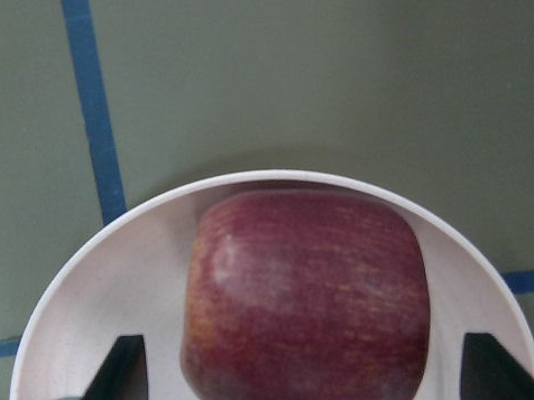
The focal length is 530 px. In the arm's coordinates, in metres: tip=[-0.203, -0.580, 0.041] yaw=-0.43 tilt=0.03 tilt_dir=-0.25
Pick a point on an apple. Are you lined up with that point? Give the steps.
Apple: at (306, 319)
Going straight down, the gripper lands at: (302, 349)
Gap right in the image ≈ -0.002 m
Gap up in the image ≈ 0.020 m
Image right, in the arm's axes = (cos(yaw), sin(yaw)) = (cos(-0.43), sin(-0.43)) = (0.909, -0.417)
Image up, in the arm's axes = (-sin(yaw), cos(yaw)) = (0.417, 0.909)
Move = gap right × image right + gap up × image up = -0.002 × (0.909, -0.417) + 0.020 × (0.417, 0.909) = (0.007, 0.019) m
New position = tip + move = (-0.203, -0.580) + (0.007, 0.019) = (-0.196, -0.561) m
Distance to move = √(0.007² + 0.019²) = 0.02025 m
Lined up (within 0.02 m)? 0.02025 ≥ 0.02, so no
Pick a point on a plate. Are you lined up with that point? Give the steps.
Plate: at (122, 286)
Going straight down, the gripper lands at: (302, 349)
Gap right in the image ≈ -0.065 m
Gap up in the image ≈ 0.008 m
Image right, in the arm's axes = (cos(yaw), sin(yaw)) = (cos(-0.43), sin(-0.43)) = (0.909, -0.417)
Image up, in the arm's axes = (-sin(yaw), cos(yaw)) = (0.417, 0.909)
Move = gap right × image right + gap up × image up = -0.065 × (0.909, -0.417) + 0.008 × (0.417, 0.909) = (-0.056, 0.034) m
New position = tip + move = (-0.203, -0.580) + (-0.056, 0.034) = (-0.259, -0.546) m
Distance to move = √((-0.056)² + 0.034²) = 0.066 m
Lined up (within 0.02 m)? 0.066 ≥ 0.02, so no
